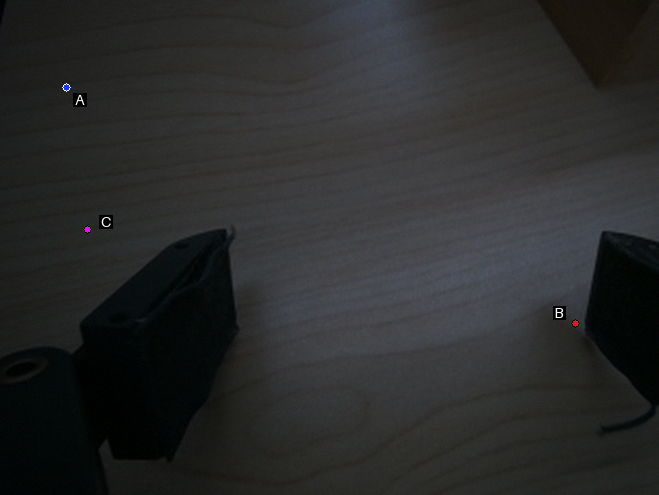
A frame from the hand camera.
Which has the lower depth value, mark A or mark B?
Mark B.

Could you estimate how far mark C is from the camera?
Roughly 117 mm.

